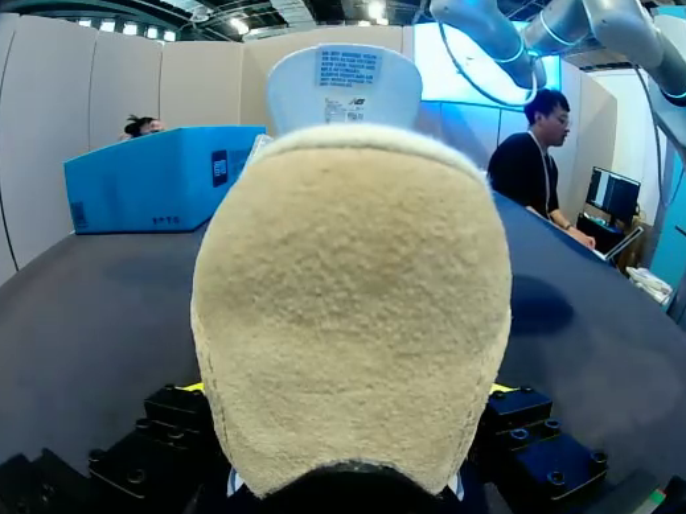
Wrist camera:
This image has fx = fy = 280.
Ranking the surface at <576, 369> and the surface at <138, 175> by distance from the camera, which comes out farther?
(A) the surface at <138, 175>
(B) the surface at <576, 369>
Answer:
A
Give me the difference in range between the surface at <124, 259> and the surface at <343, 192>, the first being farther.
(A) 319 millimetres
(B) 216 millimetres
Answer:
B
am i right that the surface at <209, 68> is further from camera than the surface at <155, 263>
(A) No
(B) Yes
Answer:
B
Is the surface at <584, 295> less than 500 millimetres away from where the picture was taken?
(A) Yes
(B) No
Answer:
A
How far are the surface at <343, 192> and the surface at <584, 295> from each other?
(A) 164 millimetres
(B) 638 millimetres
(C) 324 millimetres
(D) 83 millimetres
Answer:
C
